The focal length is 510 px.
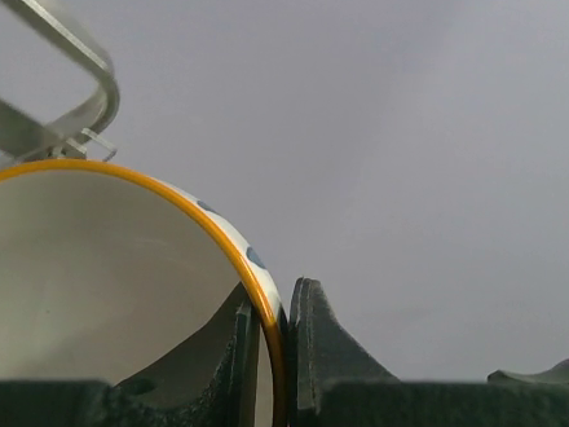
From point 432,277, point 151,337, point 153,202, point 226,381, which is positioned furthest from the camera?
point 432,277

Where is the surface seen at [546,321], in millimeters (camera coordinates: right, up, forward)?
(370, -153, 696)

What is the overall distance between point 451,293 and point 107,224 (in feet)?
2.073

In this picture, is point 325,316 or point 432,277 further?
point 432,277

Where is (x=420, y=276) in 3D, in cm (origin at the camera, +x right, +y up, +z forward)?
(19.2, -8.8, 70.4)

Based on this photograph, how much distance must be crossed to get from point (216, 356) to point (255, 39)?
623 mm

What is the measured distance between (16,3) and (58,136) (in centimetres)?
7.9

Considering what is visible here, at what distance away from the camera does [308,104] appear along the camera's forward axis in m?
0.666

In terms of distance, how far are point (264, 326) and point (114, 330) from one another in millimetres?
77

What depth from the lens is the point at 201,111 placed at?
69.3cm

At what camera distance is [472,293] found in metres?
0.700

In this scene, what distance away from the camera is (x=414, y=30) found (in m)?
0.623

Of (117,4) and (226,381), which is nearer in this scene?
(226,381)

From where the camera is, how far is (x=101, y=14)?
678 mm

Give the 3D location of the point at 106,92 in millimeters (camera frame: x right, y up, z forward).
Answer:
(-89, 60, 257)

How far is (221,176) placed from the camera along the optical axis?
710 millimetres

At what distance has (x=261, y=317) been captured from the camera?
11.1cm

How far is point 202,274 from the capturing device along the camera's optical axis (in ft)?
0.488

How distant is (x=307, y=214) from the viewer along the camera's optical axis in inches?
27.66

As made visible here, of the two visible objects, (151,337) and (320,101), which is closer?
(151,337)

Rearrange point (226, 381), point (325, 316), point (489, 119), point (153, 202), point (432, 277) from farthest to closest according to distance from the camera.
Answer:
point (432, 277)
point (489, 119)
point (153, 202)
point (325, 316)
point (226, 381)

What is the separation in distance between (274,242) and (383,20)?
32.5 cm

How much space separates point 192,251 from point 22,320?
0.211ft
